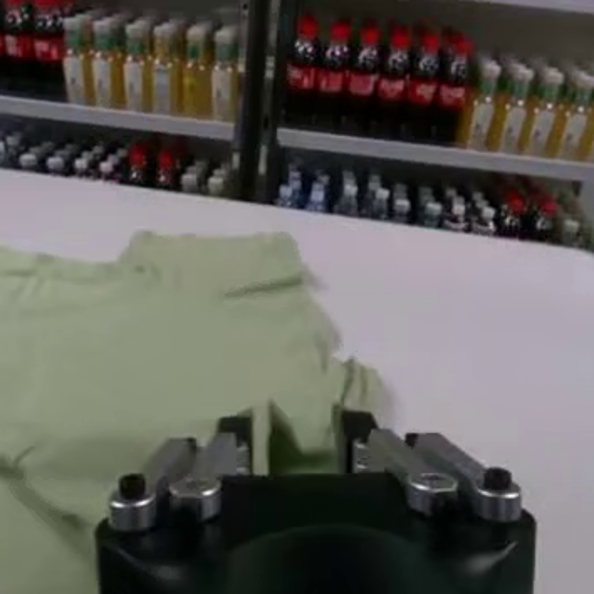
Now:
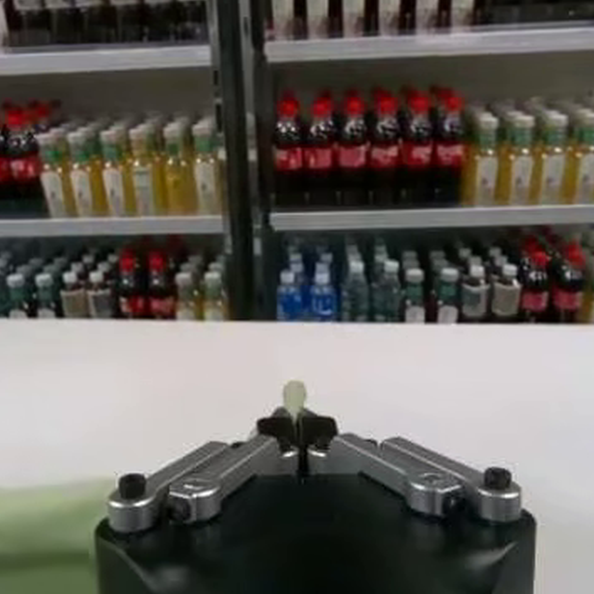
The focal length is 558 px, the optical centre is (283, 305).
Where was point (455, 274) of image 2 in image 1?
[438, 209]
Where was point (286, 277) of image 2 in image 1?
[284, 191]
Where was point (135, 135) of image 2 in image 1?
[159, 32]
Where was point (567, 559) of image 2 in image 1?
[478, 374]
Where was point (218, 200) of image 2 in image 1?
[232, 109]
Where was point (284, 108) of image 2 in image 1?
[304, 27]
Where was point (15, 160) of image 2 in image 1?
[40, 40]
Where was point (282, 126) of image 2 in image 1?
[300, 45]
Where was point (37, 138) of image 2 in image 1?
[63, 21]
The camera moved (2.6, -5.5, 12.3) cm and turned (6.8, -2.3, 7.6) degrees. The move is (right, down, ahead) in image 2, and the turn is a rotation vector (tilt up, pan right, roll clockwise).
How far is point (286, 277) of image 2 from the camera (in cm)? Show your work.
In image 1: (284, 191)
Lens distortion: small
Without the rotation = (284, 191) rotated by (-6.8, 2.3, -7.6) degrees = (296, 258)
Parallax in y = 258 − 277 = -19 px
Pixels from centre = 258 − 305 = -47 px
Depth = (focal length × move down − pixels from centre × move ahead) / parallax = (558 × (-5.5) − (-47) × 12.3) / (-19) = (-3069 − (-578.1)) / (-19) = -2490.9 / (-19) = 131.1 cm
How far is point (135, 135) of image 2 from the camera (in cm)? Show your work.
In image 1: (159, 32)
Lens distortion: small
Without the rotation = (159, 32) rotated by (-6.8, 2.3, -7.6) degrees = (159, 128)
Parallax in x = 159 − 135 = 24 px
Pixels from centre = 159 − 283 = -124 px
Depth = (focal length × move right − pixels from centre × move ahead) / parallax = (558 × 2.6 − (-124) × 12.3) / 24 = (1450.8 − (-1525.2)) / 24 = 2976 / 24 = 124.0 cm
